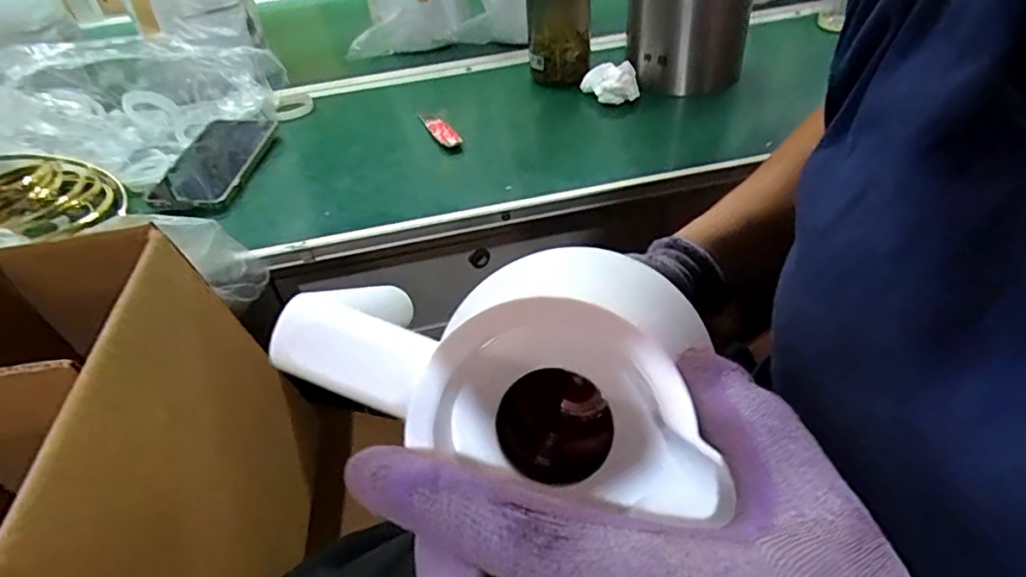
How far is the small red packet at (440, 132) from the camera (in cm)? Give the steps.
Endpoints: (429, 118), (455, 146)
Real size ≈ 4.2 cm
Size in pixels = sqrt((455 - 429)^2 + (146 - 118)^2) = 38 px
Focal length ≈ 570 px
Distance from the camera = focal length * real size / size in pixels = 570 * 4.2 / 38 = 63.0 cm
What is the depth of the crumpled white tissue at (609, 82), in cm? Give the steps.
Endpoints: (579, 86), (638, 86)
Real size ≈ 6.7 cm
Size in pixels = 638 - 579 = 59 px
Distance from the camera = focal length * real size / size in pixels = 570 * 6.7 / 59 = 64.7 cm
